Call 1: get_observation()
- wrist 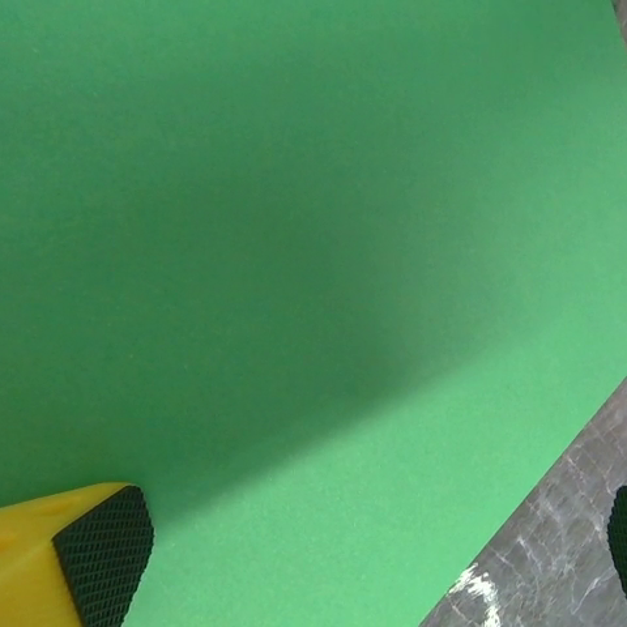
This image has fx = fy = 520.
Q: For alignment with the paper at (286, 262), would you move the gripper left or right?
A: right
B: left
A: B
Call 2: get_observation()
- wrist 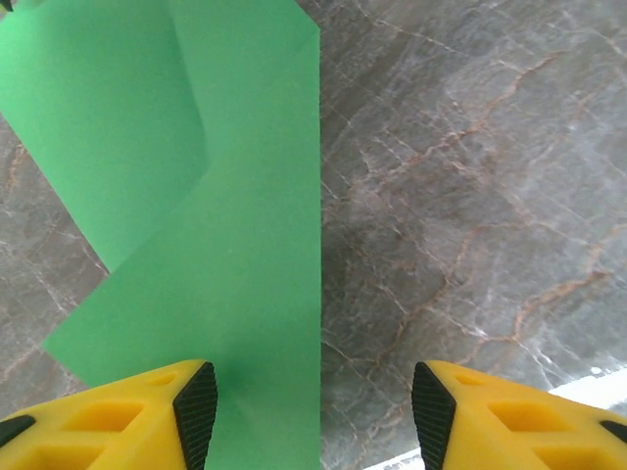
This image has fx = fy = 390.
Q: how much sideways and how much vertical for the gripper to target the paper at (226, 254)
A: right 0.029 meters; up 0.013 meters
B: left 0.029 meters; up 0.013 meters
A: B
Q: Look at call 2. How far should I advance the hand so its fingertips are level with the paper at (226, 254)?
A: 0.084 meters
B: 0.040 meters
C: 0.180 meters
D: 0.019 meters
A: B
